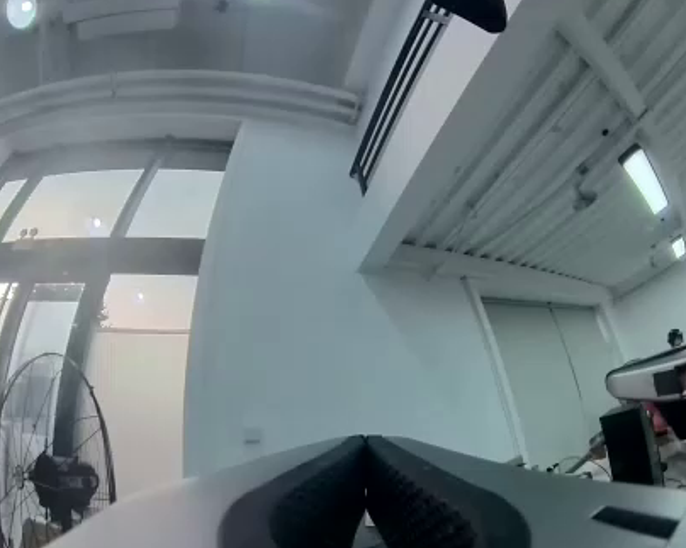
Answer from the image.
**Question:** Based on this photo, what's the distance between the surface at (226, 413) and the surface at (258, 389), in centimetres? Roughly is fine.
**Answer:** About 23 cm.

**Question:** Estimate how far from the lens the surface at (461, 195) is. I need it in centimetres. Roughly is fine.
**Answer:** About 194 cm.

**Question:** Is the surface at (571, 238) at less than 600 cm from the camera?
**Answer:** Yep.

